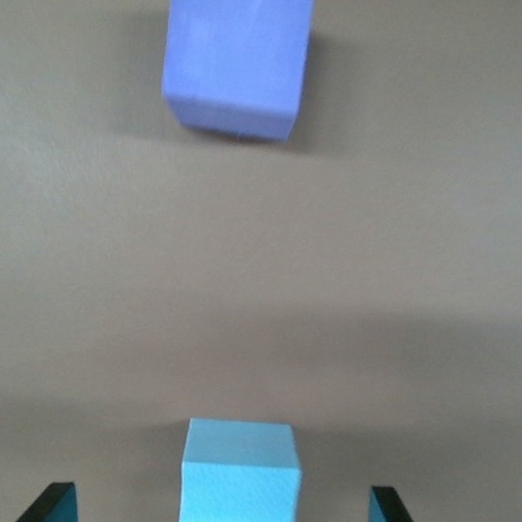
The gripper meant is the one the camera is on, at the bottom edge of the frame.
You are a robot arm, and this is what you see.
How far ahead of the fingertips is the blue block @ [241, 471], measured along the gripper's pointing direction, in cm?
In the pointing direction, the distance still to close between the jaws and the blue block @ [241, 471] is 8.0 cm.

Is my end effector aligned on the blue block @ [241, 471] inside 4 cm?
Yes

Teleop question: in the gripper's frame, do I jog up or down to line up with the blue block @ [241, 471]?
In the tool frame, the vertical direction toward the blue block @ [241, 471] is down.

